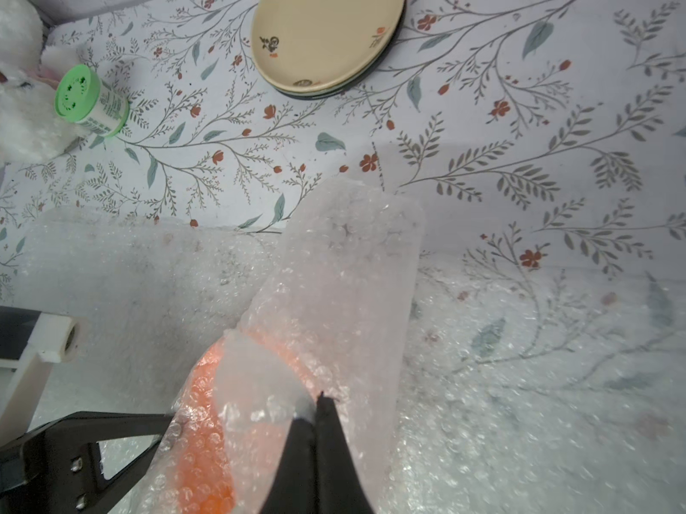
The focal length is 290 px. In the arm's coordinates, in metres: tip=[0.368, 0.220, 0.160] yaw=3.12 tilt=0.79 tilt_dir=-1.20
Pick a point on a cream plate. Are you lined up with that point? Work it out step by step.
Cream plate: at (315, 40)
Going straight down, the gripper lands at: (383, 367)
Error right in the picture ≈ -0.048 m
Error up in the picture ≈ 0.290 m
Picture right, in the arm's axes = (cos(yaw), sin(yaw)) = (cos(3.12), sin(3.12)) = (-1.000, 0.022)
Picture up, in the arm's axes = (-sin(yaw), cos(yaw)) = (-0.022, -1.000)
Move = error right × picture right + error up × picture up = -0.048 × (-1.000, 0.022) + 0.290 × (-0.022, -1.000) = (0.042, -0.291) m
Goal = tip + move = (0.368, 0.220) + (0.042, -0.291) = (0.410, -0.071) m
Distance to move = √(0.042² + (-0.291)²) = 0.294 m
Lined up (within 0.02 m)? 0.294 ≥ 0.02, so no
